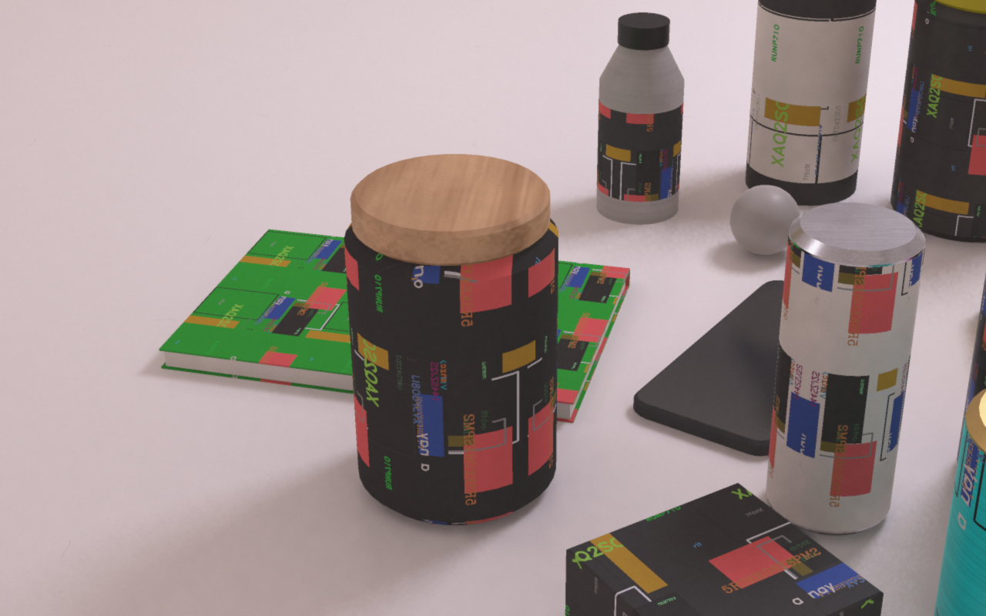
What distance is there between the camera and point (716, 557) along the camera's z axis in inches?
22.91

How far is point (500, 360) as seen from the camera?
62.5cm

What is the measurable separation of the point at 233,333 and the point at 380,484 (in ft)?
0.548

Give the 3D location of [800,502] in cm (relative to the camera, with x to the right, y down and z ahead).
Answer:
(12.9, 8.1, 64.9)

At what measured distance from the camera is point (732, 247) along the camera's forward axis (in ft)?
2.953

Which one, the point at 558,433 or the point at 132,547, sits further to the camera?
the point at 558,433

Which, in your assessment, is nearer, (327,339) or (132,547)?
(132,547)

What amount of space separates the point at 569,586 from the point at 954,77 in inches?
16.52

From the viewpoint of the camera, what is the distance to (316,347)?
0.779m

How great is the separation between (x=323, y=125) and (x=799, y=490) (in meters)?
0.536

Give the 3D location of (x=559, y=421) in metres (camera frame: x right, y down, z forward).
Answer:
(0.032, 0.054, 0.737)

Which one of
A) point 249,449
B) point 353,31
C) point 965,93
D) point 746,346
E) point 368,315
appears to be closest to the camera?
point 368,315

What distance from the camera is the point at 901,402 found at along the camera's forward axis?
0.634 meters

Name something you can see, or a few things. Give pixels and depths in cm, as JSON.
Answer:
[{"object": "can", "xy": [843, 365], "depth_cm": 61.2}, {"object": "ball", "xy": [763, 219], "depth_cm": 86.6}]

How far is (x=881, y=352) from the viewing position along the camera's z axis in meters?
0.610

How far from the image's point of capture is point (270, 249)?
87.9 cm

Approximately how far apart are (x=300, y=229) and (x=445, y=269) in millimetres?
340

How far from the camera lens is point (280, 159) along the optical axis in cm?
102.5
